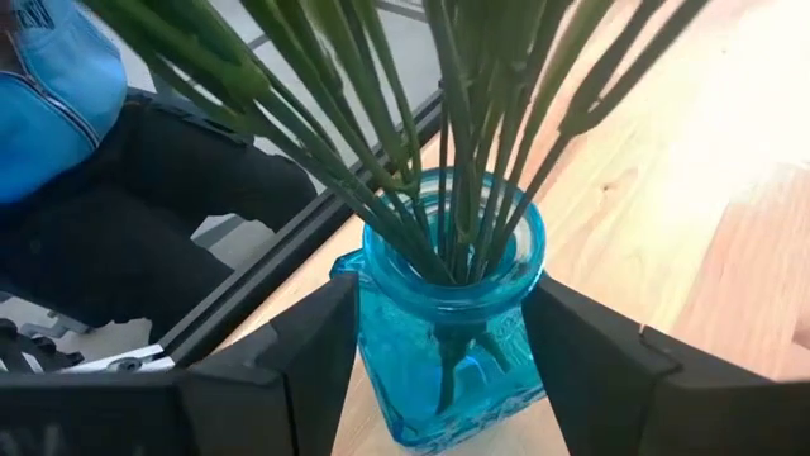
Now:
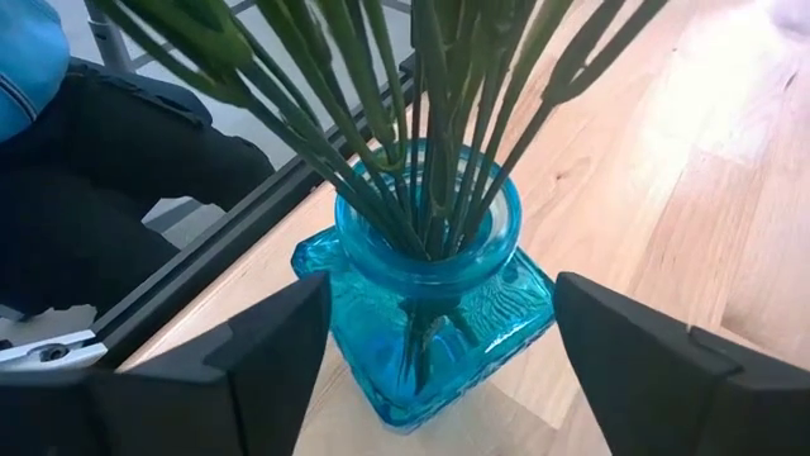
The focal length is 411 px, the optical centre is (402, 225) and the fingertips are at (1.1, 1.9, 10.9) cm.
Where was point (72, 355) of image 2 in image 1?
[146, 368]
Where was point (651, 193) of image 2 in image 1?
[705, 202]
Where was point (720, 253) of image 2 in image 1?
[788, 264]
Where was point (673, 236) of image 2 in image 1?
[733, 246]
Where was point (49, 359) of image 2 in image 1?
[127, 371]
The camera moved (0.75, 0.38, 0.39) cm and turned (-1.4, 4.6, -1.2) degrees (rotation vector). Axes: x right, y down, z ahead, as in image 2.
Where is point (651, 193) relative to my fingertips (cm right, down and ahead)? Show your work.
In image 1: (705, 202)
Lens distortion: small
With the camera's turn undone = (705, 202) rotated by (1.4, -4.6, 1.2) degrees = (658, 199)
Disparity in x = 658 - 651 = 7 px, too small to triangulate
Estimated depth ≈ 26.4 cm
Right of the camera = (x - centre x) × depth / focal length = (651 - 402) × 26.4 / 411 = 16.0 cm
Down from the camera = (y - centre y) × depth / focal length = (193 - 225) × 26.4 / 411 = -2.1 cm
From the fingertips = (right, down, depth) - fingertips = (16.0, -2.1, 26.4) - (1.1, 1.9, 10.9) = (14.9, -4.0, 15.5) cm
Would closing now pinch that exact spot? no
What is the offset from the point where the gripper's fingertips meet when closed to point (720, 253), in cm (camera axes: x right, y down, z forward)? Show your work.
In image 1: (788, 264)
Lens distortion: small
With the camera's turn undone = (788, 264) rotated by (1.4, -4.6, 1.2) degrees = (729, 259)
Disparity in x = 729 - 720 = 9 px, too small to triangulate
Estimated depth ≈ 23.7 cm
Right of the camera ≈ 18.6 cm
Down from the camera ≈ 1.7 cm
From the fingertips = (right, down, depth) - fingertips = (18.6, 1.7, 23.7) - (1.1, 1.9, 10.9) = (17.5, -0.2, 12.8) cm
Would closing now pinch that exact spot? no
